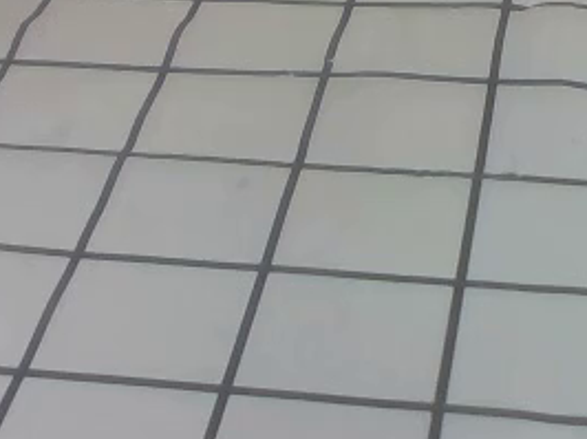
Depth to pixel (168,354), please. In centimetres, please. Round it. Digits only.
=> 31
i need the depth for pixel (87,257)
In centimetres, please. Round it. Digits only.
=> 33
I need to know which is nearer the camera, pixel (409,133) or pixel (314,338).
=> pixel (314,338)
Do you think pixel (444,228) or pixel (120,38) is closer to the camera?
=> pixel (444,228)
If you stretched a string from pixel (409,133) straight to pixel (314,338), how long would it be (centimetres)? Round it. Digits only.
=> 8
